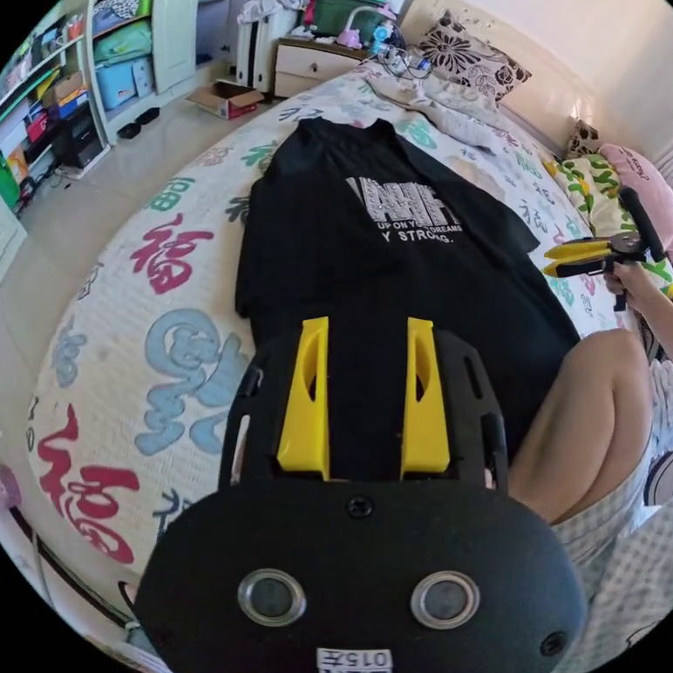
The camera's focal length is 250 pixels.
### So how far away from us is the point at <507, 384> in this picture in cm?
32.3 cm

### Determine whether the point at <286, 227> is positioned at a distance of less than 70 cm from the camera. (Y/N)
Y

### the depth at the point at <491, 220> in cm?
45.0 cm

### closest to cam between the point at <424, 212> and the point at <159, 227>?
The point at <159, 227>

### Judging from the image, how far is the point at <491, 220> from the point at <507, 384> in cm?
37.6 cm

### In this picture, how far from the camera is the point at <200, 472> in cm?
24.7 cm

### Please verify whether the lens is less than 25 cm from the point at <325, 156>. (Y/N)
N

